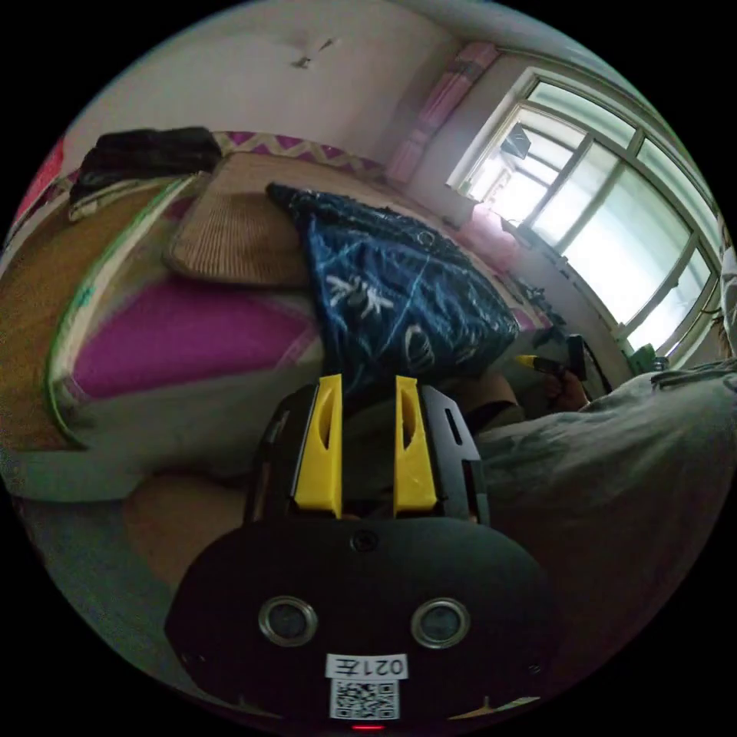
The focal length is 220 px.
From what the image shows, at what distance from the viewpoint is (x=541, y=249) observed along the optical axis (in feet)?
3.80

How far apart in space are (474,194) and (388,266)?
198.9cm

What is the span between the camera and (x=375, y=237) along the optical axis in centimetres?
47.4

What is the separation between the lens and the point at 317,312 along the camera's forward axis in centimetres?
28.4

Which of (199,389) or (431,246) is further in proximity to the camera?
(431,246)

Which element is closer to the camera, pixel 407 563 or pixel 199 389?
pixel 407 563

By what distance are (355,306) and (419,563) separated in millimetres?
300

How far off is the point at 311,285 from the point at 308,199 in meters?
0.31

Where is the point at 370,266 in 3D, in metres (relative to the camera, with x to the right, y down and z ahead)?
(-0.001, -0.209, 0.384)

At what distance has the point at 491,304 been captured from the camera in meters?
0.57

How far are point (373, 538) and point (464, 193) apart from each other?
235.0 centimetres

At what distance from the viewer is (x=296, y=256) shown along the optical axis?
1.042ft

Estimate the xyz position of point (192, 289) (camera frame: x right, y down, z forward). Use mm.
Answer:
(-225, -109, 206)

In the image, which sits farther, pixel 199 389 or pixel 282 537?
pixel 199 389

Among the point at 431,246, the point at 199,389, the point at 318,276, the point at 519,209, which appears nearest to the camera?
the point at 199,389

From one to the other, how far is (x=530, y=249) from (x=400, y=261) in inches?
60.40

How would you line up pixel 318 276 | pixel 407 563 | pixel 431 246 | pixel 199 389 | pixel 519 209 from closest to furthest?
1. pixel 407 563
2. pixel 199 389
3. pixel 318 276
4. pixel 431 246
5. pixel 519 209

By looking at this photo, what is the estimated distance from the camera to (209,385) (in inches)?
7.93

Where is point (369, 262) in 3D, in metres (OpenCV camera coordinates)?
(-0.003, -0.221, 0.390)

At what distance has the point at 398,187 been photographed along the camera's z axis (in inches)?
69.45

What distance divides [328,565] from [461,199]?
234.1 centimetres

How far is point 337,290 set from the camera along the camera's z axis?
303 millimetres

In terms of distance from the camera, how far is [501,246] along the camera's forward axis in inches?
41.55
